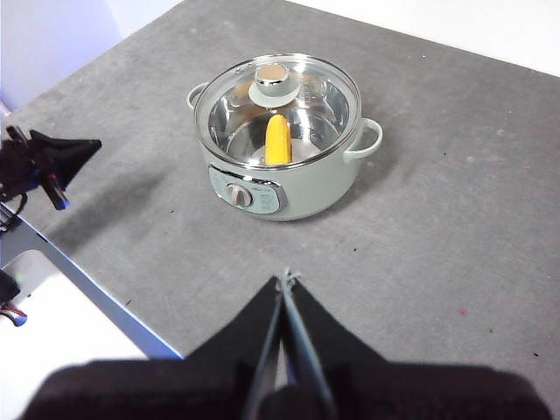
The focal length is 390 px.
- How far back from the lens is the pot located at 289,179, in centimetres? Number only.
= 50.6
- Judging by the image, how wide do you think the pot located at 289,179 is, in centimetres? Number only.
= 22.7
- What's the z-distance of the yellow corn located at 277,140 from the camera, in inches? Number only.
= 23.6
